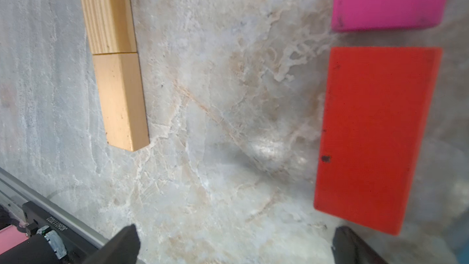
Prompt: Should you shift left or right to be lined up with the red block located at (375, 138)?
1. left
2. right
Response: 2

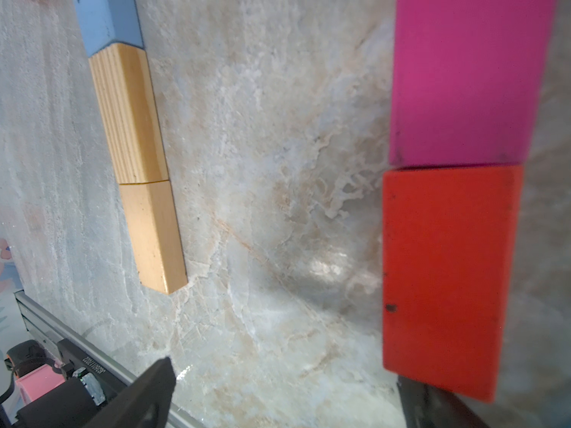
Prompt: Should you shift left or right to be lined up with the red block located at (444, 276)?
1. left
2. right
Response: 2

